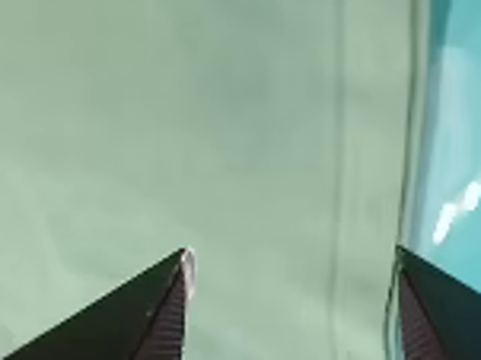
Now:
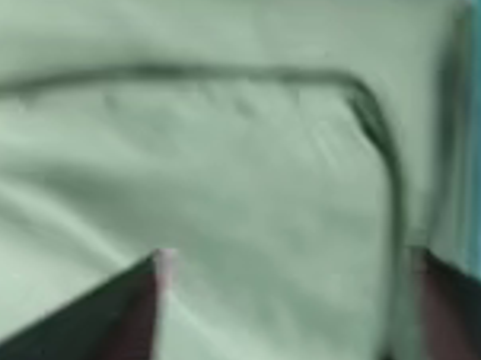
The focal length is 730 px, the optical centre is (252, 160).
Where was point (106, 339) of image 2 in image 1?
on the gripper
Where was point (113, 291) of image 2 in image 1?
on the gripper
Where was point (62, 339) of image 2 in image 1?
on the gripper
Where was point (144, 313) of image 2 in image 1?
on the gripper
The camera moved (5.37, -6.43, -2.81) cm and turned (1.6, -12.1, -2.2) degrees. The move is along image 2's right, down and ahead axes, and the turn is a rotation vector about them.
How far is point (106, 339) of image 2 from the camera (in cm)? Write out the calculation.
Same point in image 1: it moves with the camera, so can't triangulate
Depth by eye: about 15.3 cm
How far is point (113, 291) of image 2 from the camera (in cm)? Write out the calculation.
Same point in image 1: it moves with the camera, so can't triangulate
Depth by eye: about 17.0 cm
